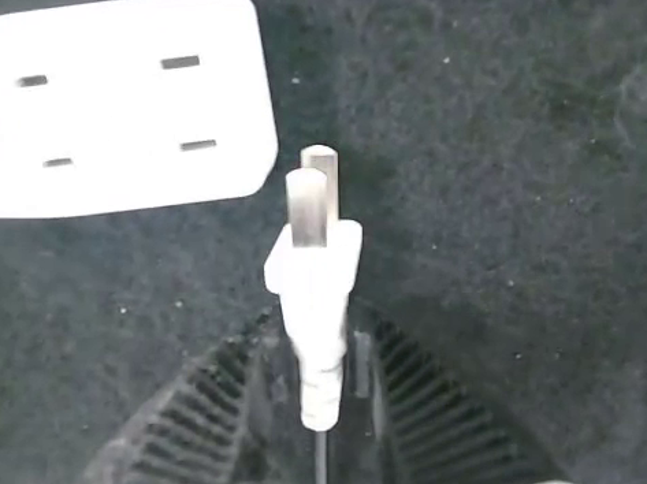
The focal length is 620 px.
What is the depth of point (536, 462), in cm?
8.8
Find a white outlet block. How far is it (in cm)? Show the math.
Pixel: (106, 99)
Endpoints: (87, 4), (112, 210)
Size in the image = √((112 − 87)² + (210 − 4)²) = 208 px
Actual size ≈ 3.0 cm
Distance = focal length × actual size / size in the image = 620 × 3.0 / 208 = 8.9 cm
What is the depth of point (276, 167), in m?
0.11
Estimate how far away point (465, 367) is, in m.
0.13
